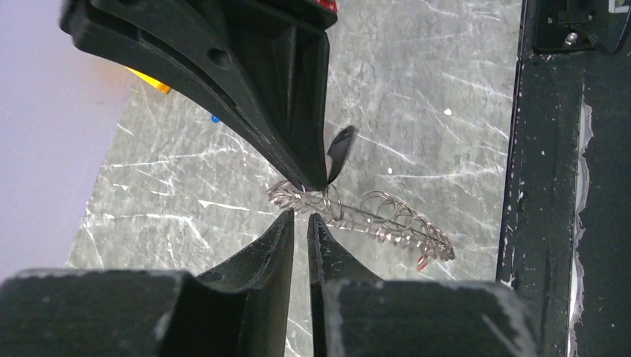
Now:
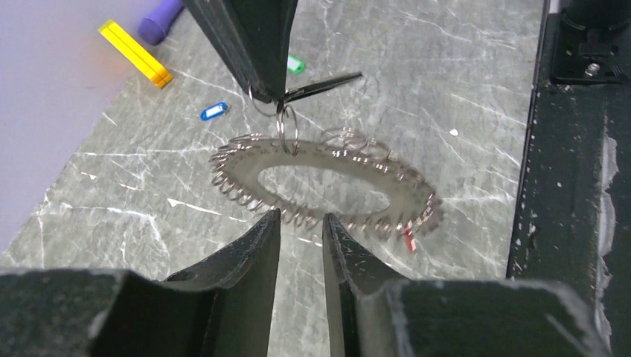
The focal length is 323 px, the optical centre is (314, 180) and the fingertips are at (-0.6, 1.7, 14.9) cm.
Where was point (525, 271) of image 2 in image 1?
[516, 232]
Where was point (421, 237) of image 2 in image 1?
[427, 212]
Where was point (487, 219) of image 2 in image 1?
[481, 190]
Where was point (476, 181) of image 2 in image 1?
[471, 157]
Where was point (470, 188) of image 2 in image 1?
[466, 164]
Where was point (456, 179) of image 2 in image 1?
[453, 156]
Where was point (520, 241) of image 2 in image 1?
[511, 206]
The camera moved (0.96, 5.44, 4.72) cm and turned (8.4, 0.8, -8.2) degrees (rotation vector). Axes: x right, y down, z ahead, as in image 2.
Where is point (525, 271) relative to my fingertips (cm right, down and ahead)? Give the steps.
In image 1: (516, 232)
Lens distortion: small
Without the rotation = (516, 232) rotated by (-8.4, -0.8, 8.2) degrees = (505, 311)
Parallax in y = 311 - 271 = 40 px
Pixels from centre = 311 - 180 = 131 px
Depth = (focal length × move down - pixels from centre × move ahead) / parallax = (323 × 5.44 - 131 × 4.72) / 40 = (1757.12 - 618.32) / 40 = 1138.8 / 40 = 28.5 cm
Right of the camera ≈ 18.9 cm
Down from the camera ≈ 8.2 cm
From the fingertips = (right, down, depth) - fingertips = (18.9, 8.2, 28.5) - (-0.6, 1.7, 14.9) = (19.5, 6.5, 13.6) cm
If I closed now, would that point be between the fingertips? no
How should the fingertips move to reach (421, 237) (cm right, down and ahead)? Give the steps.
In image 1: (427, 212)
Lens distortion: small
Without the rotation = (427, 212) rotated by (-8.4, -0.8, 8.2) degrees = (416, 277)
Parallax in y = 277 - 237 = 40 px
Pixels from centre = 277 - 180 = 97 px
Depth = (focal length × move down - pixels from centre × move ahead) / parallax = (323 × 5.44 - 97 × 4.72) / 40 = (1757.12 - 457.84) / 40 = 1299.28 / 40 = 32.5 cm
Right of the camera = (x - centre x) × depth / focal length = (421 - 314) × 32.5 / 323 = 10.8 cm
Down from the camera = (y - centre y) × depth / focal length = (237 - 180) × 32.5 / 323 = 5.7 cm
From the fingertips = (right, down, depth) - fingertips = (10.8, 5.7, 32.5) - (-0.6, 1.7, 14.9) = (11.4, 4.0, 17.6) cm
If I closed now, would that point be between the fingertips? no
